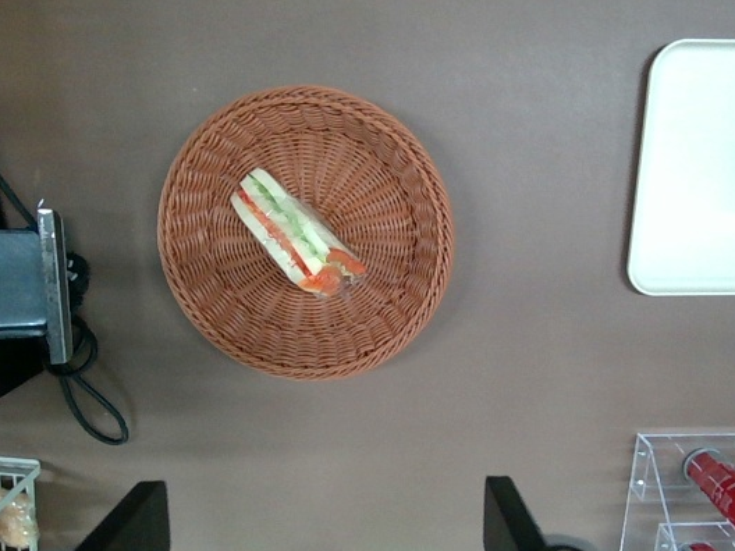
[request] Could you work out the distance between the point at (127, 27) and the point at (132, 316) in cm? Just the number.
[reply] 30.1
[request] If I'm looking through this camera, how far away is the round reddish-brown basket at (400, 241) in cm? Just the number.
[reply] 58.0
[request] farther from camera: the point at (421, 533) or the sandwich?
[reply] point at (421, 533)
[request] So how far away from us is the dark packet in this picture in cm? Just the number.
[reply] Can't see any dark packet.
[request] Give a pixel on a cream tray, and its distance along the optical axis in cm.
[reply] (717, 173), 56.5 centimeters
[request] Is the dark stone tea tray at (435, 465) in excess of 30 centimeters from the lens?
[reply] Can't see any dark stone tea tray.
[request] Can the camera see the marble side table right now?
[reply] Nope.
